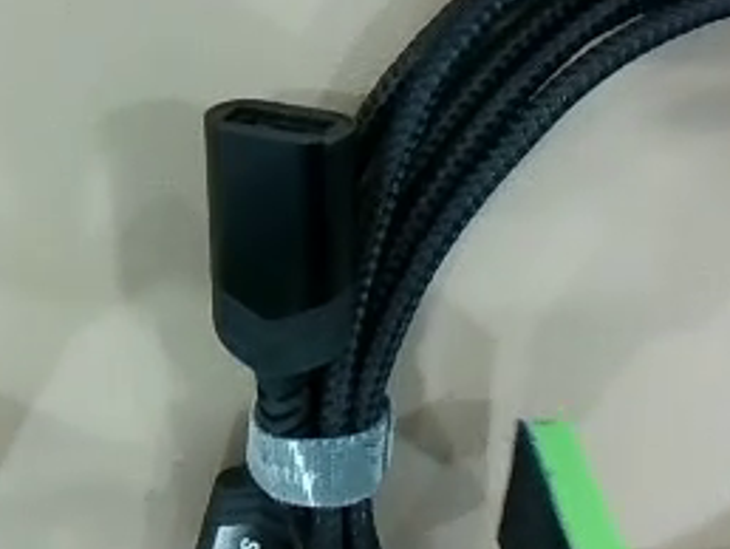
Q: The point at column 318, row 154 is how far from the camera? Roughly is fine. Tell me briefly.
A: 11 cm, roughly.
Q: Compute the depth of the point at column 244, row 32 in camera coordinates. Roughly is fine. Answer in a sentence.
A: The depth is 13 cm.
Q: Looking at this photo, what's the depth of the point at column 386, row 18? Roughly is fine. Tell me briefly.
A: Around 13 cm.
Q: Give the 3D distance separating the point at column 58, row 391 and the point at column 106, row 108. Roughly is fine. Tell me briefly.
A: Close to 4 cm.
Q: Does the gap between the lens and the point at column 58, row 391 exceed 11 cm? Reply YES or NO.
A: YES
Q: distance camera the point at column 72, row 213
Roughly is fine. Tell me briefly.
A: 14 cm or so.
Q: What's the range from the camera to the point at column 106, row 108? Roughly is fine. Tell me briefly.
A: Around 13 cm.
